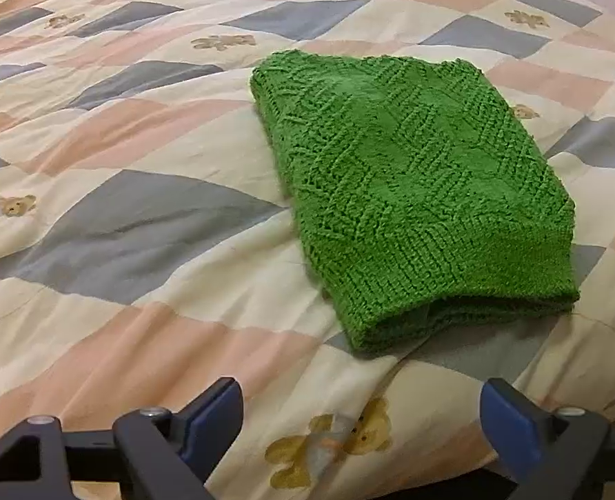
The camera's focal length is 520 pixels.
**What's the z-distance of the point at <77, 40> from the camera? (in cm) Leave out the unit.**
69.4

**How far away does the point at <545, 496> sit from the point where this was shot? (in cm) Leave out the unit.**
6.4

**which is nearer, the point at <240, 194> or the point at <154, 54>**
point at <240, 194>

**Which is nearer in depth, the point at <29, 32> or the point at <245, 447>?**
point at <245, 447>

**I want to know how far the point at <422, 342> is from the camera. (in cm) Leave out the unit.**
30.0

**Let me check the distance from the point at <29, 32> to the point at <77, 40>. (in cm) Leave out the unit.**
14.4

